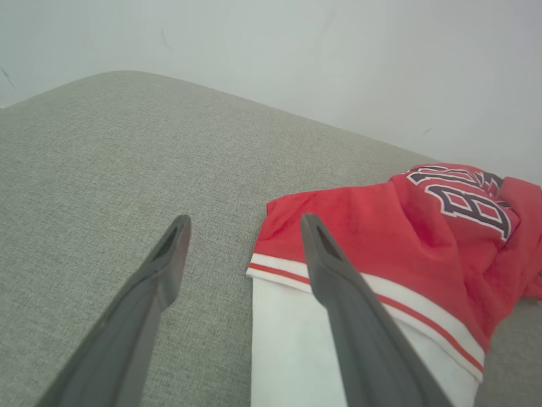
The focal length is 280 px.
Question: Depth-wise, the jersey at [417, 237] or point [328, 75]: which comes first?
Answer: The jersey at [417, 237].

Question: What is the direct line distance between the jersey at [417, 237] and point [163, 139]?
Answer: ~9.4in.

Question: distance from point [333, 180] to point [307, 127]?
Answer: ~5.5in.

Question: How far is point [476, 368] to point [186, 362]?
Answer: ~6.4in.

Question: Is point [163, 139] nearer the camera than point [476, 368], or is it the reverse?
Answer: Point [476, 368].

